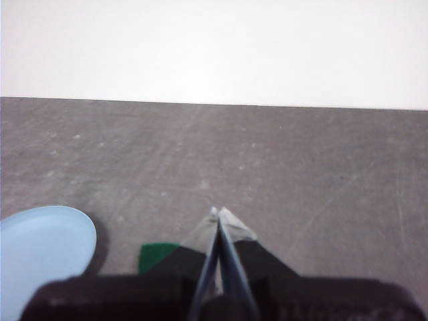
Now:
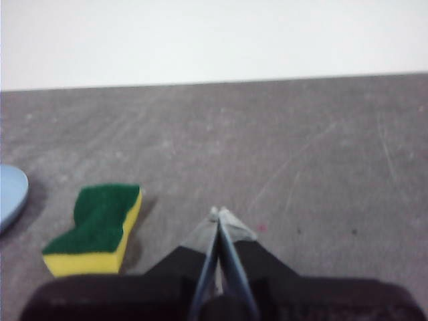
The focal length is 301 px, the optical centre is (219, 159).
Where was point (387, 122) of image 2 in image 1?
[405, 177]
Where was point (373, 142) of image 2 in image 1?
[390, 201]
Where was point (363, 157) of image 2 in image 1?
[379, 220]
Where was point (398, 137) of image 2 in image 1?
[414, 198]
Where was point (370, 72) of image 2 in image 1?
[396, 105]
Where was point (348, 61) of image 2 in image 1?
[375, 94]
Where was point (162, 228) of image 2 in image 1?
hidden
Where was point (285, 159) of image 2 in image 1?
[310, 215]
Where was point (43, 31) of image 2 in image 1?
[86, 49]
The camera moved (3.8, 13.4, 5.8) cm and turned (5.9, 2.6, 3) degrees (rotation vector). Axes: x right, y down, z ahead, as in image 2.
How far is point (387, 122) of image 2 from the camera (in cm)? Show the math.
In image 1: (405, 177)
Lens distortion: small
Without the rotation = (405, 177) rotated by (-5.9, -2.6, -3) degrees = (390, 198)
Shift in y = 198 − 122 = 76 px
Pixels from centre = 198 − 159 = 39 px
Depth = (focal length × move down − pixels from centre × move ahead) / shift = (301 × 13.4 − 39 × 5.8) / 76 = (4033.4 − 226.2) / 76 = 3807.2 / 76 = 50.1 cm
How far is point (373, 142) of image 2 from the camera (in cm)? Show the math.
In image 1: (390, 201)
Lens distortion: small
Without the rotation = (390, 201) rotated by (-5.9, -2.6, -3) degrees = (378, 223)
Shift in y = 223 − 142 = 81 px
Pixels from centre = 223 − 159 = 64 px
Depth = (focal length × move down − pixels from centre × move ahead) / shift = (301 × 13.4 − 64 × 5.8) / 81 = (4033.4 − 371.2) / 81 = 3662.2 / 81 = 45.2 cm
